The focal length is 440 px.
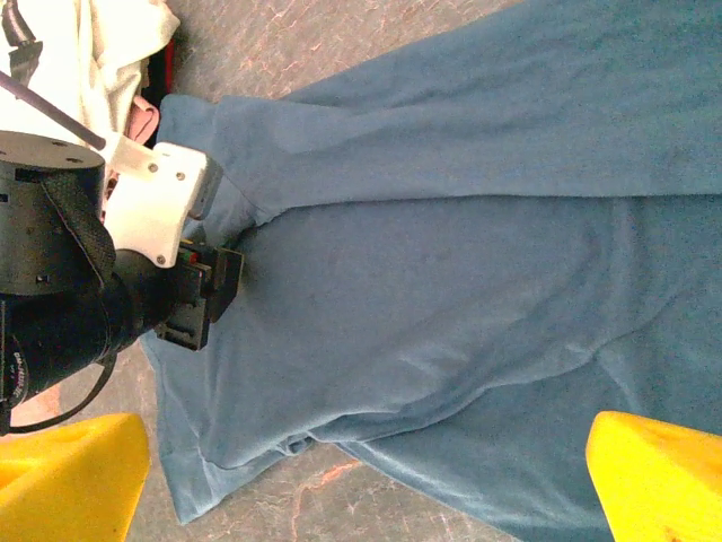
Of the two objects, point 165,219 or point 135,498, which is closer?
point 135,498

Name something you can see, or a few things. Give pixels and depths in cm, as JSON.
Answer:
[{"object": "shirt", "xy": [450, 281], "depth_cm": 25.5}]

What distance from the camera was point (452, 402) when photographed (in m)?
0.246

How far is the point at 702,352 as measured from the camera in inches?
7.06

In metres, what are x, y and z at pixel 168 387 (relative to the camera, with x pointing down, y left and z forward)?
(0.120, 0.196, 0.436)

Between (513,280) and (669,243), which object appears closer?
(669,243)

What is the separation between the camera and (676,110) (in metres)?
0.193

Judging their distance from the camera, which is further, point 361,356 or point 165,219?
point 361,356

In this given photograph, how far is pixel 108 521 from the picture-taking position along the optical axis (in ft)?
0.266

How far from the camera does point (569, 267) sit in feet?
0.705

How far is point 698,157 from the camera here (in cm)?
18.7

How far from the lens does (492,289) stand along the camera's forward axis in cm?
23.8

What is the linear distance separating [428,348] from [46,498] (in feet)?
0.693

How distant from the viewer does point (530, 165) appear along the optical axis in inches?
9.10

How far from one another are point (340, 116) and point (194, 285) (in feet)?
0.518

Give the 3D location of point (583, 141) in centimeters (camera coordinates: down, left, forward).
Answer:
(-6.2, -10.8, 21.6)

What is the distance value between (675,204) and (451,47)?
15.7 centimetres

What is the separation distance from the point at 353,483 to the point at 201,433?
17.9 cm
